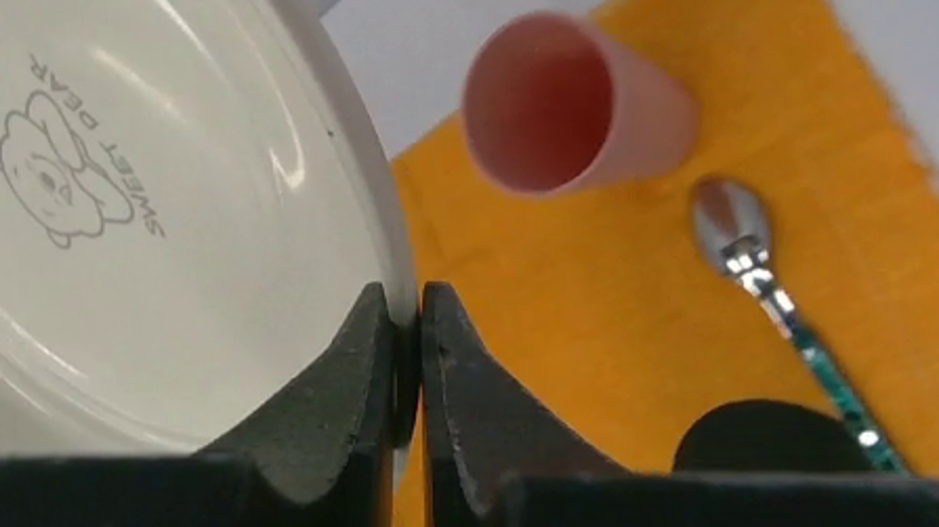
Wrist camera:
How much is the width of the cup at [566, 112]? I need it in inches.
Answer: 4.3in
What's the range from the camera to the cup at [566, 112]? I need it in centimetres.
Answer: 46.3cm
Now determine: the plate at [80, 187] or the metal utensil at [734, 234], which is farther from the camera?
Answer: the metal utensil
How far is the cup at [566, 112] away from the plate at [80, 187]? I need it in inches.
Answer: 12.5in
